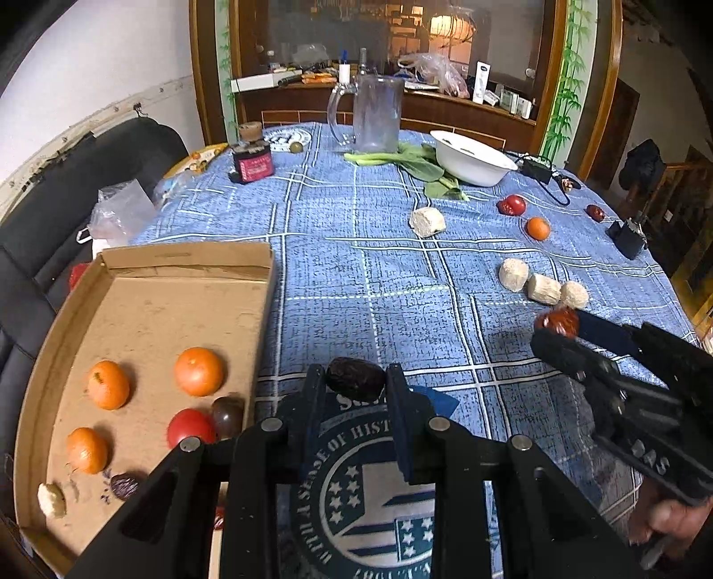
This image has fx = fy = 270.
Question: Find which of the spot at pixel (153, 287) and the spot at pixel (444, 162) lies farther from the camera.
Answer: The spot at pixel (444, 162).

Question: How far is the spot at pixel (189, 321) from where the picture was taken?
Answer: 19.3cm.

Question: What depth does the camera see the spot at pixel (512, 183) at?
Answer: 40.7cm.

Question: Camera-to-spot at pixel (195, 442) range?
Answer: 6.6cm.

Question: How far into the scene is the spot at pixel (564, 432), counting from the camera?
Answer: 14.4cm.

Question: What is the direct line distance between the spot at pixel (195, 442) and the spot at pixel (189, 321)?
Answer: 15.6cm.

Question: How much is the distance from the spot at pixel (512, 183) to the spot at pixel (153, 287)?
Answer: 55.5cm.

